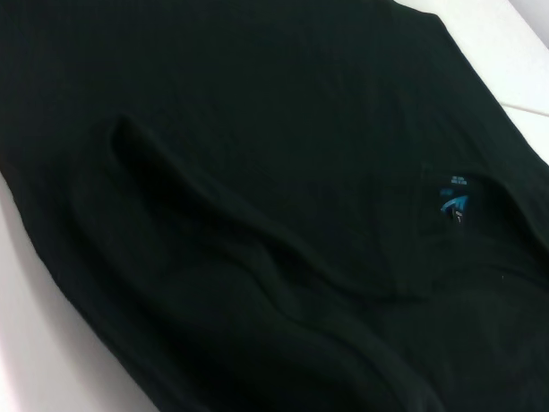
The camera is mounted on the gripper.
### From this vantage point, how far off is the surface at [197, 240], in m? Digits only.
0.241

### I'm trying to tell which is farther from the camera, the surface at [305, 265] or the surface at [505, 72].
surface at [505, 72]

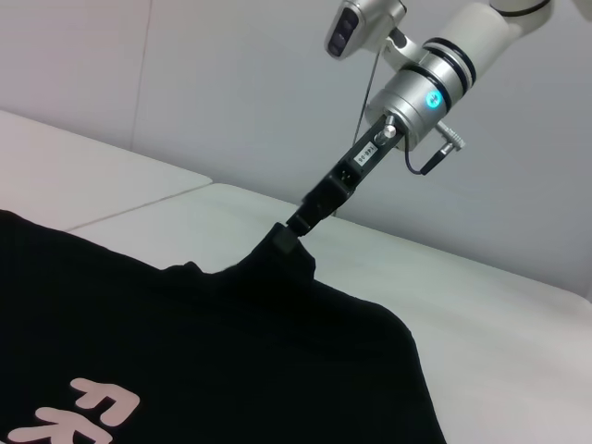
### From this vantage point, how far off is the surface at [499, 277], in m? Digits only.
0.796

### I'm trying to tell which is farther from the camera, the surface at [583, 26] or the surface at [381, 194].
surface at [381, 194]

